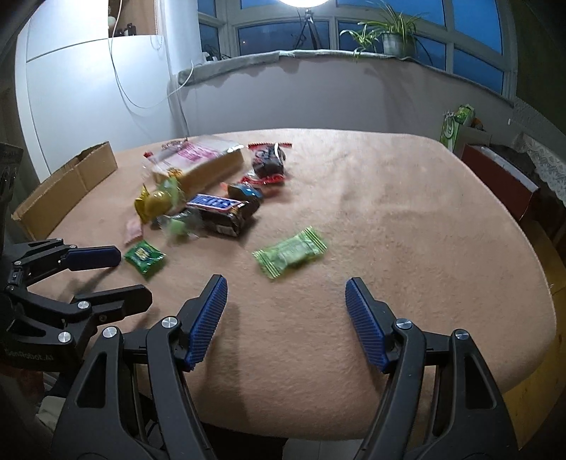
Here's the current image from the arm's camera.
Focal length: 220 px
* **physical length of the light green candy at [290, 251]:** 4.9 cm
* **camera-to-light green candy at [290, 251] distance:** 14.8 cm
